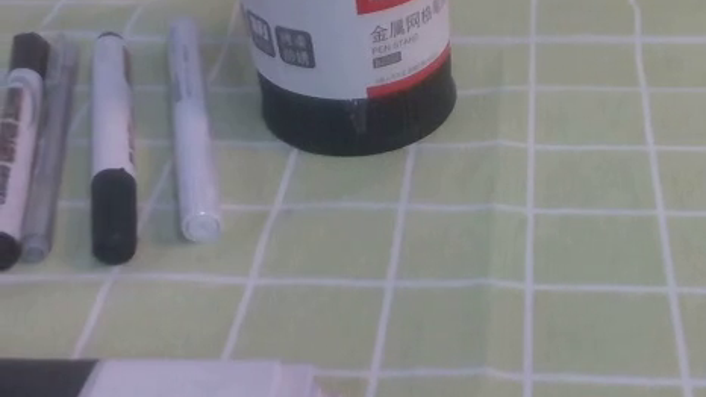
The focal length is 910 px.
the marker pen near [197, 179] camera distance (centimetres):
34.0
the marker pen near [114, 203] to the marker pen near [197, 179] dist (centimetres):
3.0
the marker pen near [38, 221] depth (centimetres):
33.5
